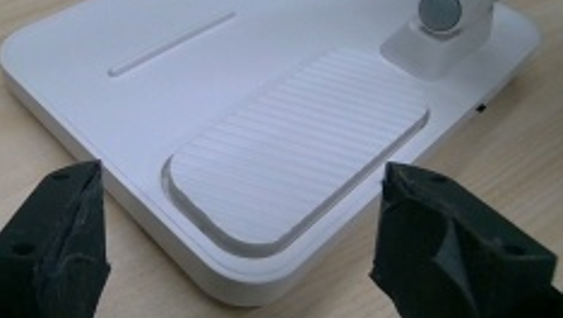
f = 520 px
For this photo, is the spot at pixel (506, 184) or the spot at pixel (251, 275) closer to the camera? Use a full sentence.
Comparing how far the spot at pixel (506, 184) and the spot at pixel (251, 275) are from the camera, the nearer is the spot at pixel (251, 275).
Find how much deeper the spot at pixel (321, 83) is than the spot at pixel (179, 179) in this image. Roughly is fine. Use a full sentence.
With the spot at pixel (179, 179) set to zero depth, the spot at pixel (321, 83) sits at 36 millimetres.
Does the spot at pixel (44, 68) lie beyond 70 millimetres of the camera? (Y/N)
Y
